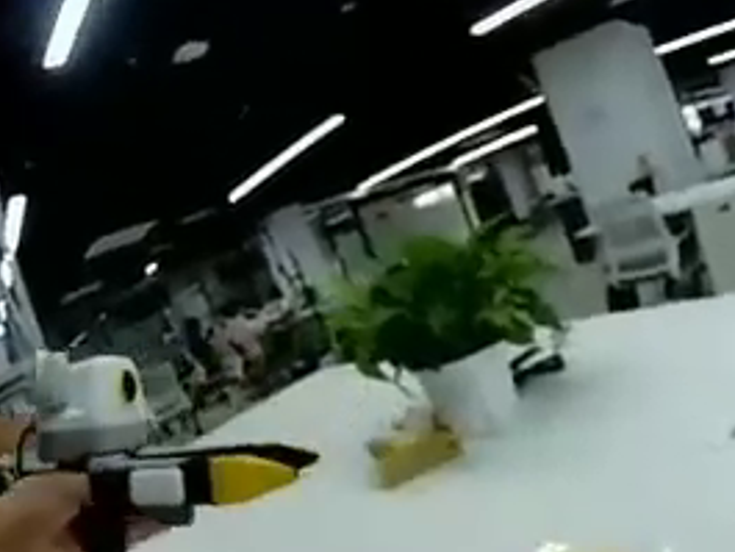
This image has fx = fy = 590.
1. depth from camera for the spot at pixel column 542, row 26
5.29 metres.
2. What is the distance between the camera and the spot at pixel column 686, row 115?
5.13 metres.
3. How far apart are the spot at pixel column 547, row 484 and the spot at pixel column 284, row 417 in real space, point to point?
1.10 metres.
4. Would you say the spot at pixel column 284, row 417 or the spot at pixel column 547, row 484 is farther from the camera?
The spot at pixel column 284, row 417.
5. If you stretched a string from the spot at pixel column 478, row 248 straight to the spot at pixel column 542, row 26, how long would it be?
5.26 metres.
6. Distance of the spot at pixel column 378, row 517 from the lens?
0.74 metres.
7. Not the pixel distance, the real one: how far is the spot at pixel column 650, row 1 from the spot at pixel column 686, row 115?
1.26 metres.
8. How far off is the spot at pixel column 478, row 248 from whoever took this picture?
0.89 metres.
